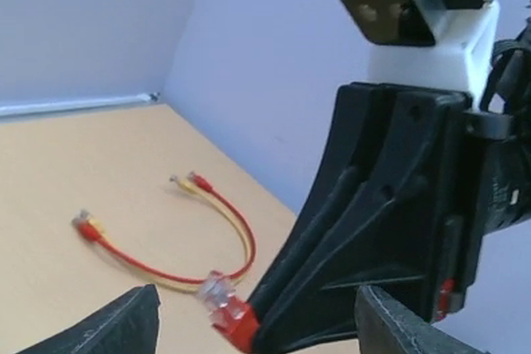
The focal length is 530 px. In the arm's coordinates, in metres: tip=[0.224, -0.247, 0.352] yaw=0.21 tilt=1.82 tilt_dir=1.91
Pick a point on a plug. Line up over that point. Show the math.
Plug: at (221, 307)
Where the gripper would land: below the picture
Gap right in the picture ≈ 0.000 m
Gap up in the picture ≈ 0.028 m
Picture right, in the arm's axes = (cos(yaw), sin(yaw)) = (cos(0.21), sin(0.21)) = (0.978, 0.208)
Picture up, in the arm's axes = (-sin(yaw), cos(yaw)) = (-0.208, 0.978)
Move = gap right × picture right + gap up × picture up = 0.000 × (0.978, 0.208) + 0.028 × (-0.208, 0.978) = (-0.006, 0.027) m
New position = tip + move = (0.224, -0.247) + (-0.006, 0.027) = (0.218, -0.220) m
Distance to move = √((-0.006)² + 0.027²) = 0.028 m
Already lined up (within 0.02 m)? 0.028 ≥ 0.02, so no
